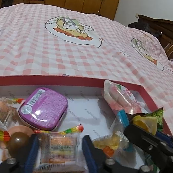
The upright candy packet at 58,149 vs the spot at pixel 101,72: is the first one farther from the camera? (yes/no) no
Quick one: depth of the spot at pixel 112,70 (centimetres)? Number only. 34.0
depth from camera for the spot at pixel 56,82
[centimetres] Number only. 16.3
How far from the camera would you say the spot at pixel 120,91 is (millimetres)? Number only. 171
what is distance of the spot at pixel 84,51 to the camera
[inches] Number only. 15.4
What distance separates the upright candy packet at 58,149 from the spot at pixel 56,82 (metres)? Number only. 0.093
